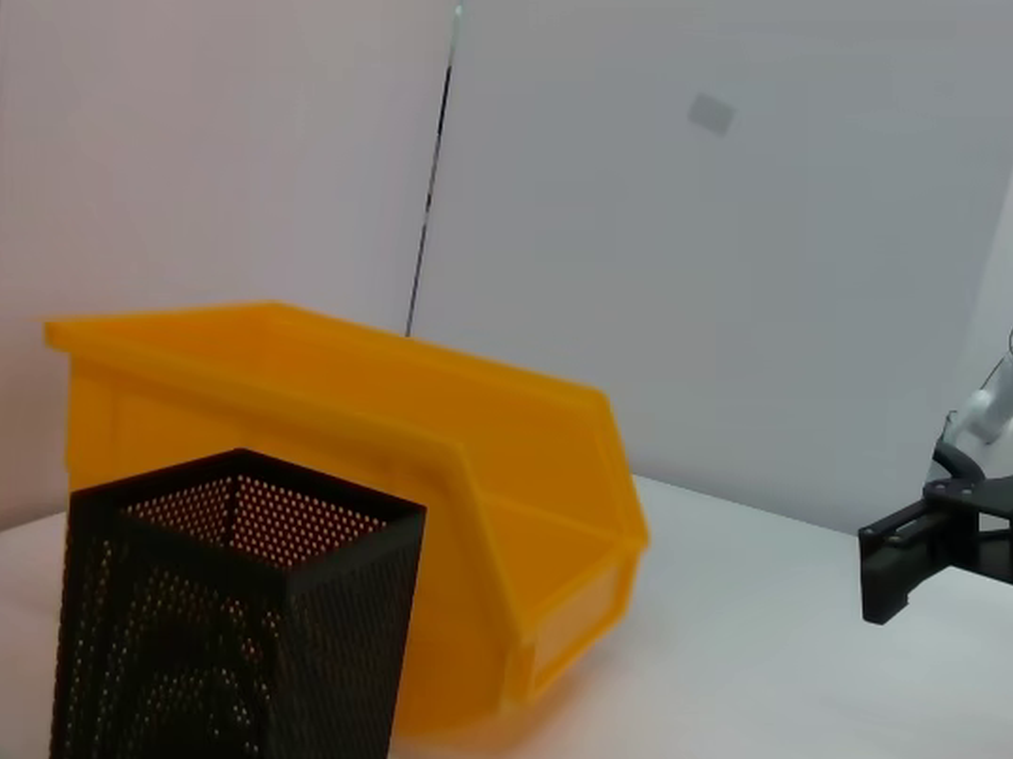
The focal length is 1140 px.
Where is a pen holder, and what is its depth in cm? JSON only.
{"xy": [241, 582], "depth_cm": 28.9}
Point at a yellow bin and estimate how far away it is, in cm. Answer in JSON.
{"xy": [513, 460], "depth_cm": 51.8}
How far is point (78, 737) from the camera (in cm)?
31.9
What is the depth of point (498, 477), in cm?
52.2
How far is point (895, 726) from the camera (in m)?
0.518
